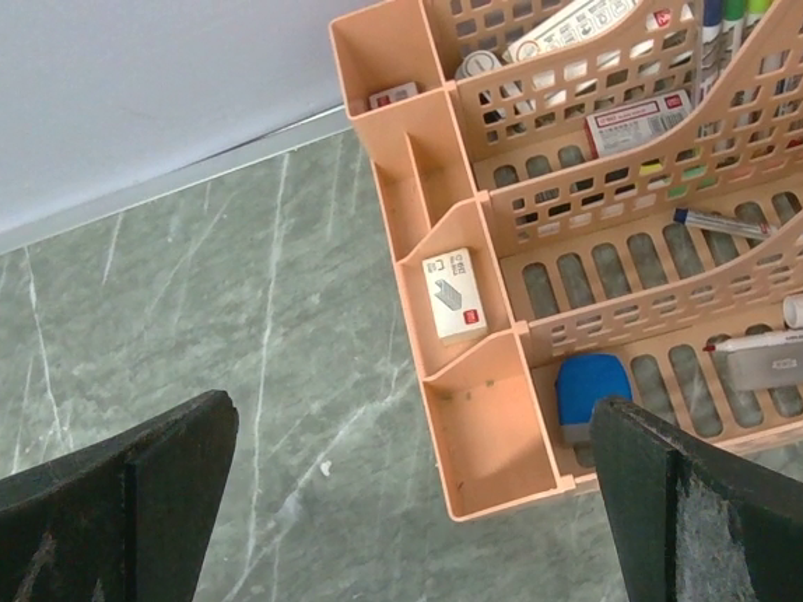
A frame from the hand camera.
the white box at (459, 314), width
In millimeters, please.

I'd put it at 30 mm.

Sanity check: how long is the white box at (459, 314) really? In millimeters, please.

Best guess, 57 mm.

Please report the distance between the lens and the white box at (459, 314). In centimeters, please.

36.8 cm from the camera.

